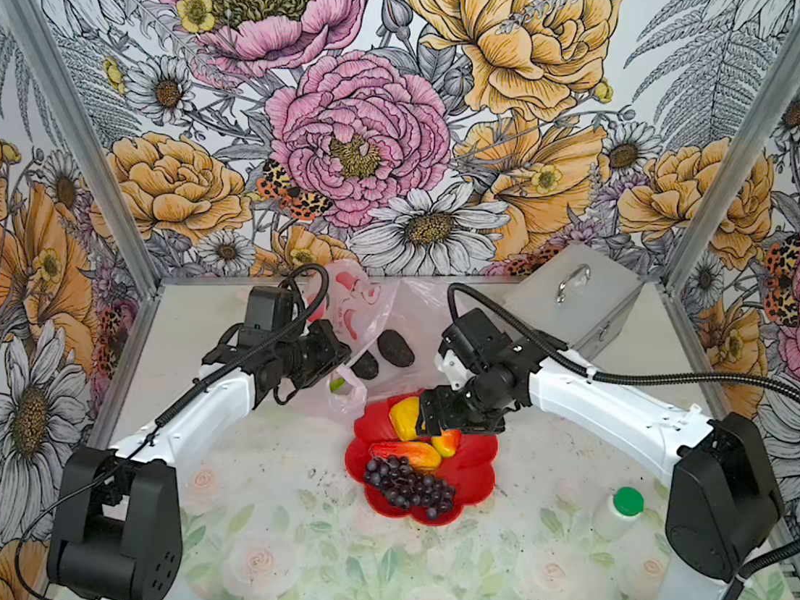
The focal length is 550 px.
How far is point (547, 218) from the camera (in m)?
1.166
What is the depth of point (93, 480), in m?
0.462
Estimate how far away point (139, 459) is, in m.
0.480
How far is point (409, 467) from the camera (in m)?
0.892
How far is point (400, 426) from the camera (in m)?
0.939
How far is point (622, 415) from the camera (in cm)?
53.7
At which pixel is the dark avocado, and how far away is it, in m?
(391, 344), 1.085 m
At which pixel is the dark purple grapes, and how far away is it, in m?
(402, 485), 0.873 m
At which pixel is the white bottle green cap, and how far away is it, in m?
(613, 520), 0.819 m
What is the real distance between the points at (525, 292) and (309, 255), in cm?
50.4
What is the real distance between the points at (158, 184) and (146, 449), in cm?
76.6
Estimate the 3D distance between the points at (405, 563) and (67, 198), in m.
0.853
